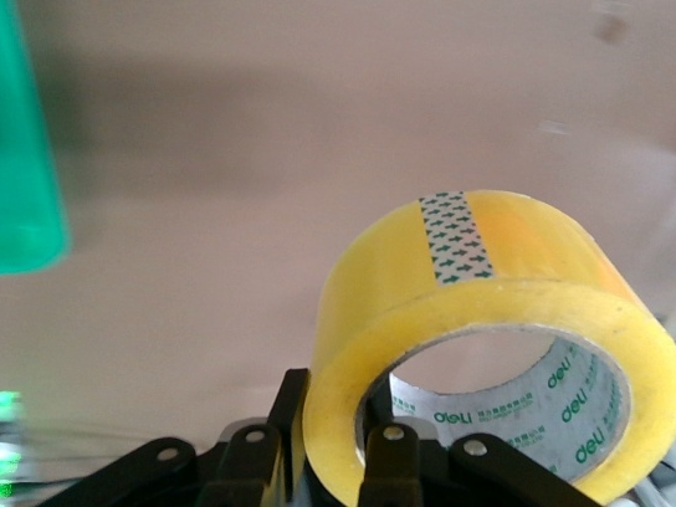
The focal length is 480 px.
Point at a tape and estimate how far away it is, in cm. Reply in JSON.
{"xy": [459, 264], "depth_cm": 11.9}
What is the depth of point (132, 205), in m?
0.43
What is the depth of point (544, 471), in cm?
10.1
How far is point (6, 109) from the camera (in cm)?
35.0
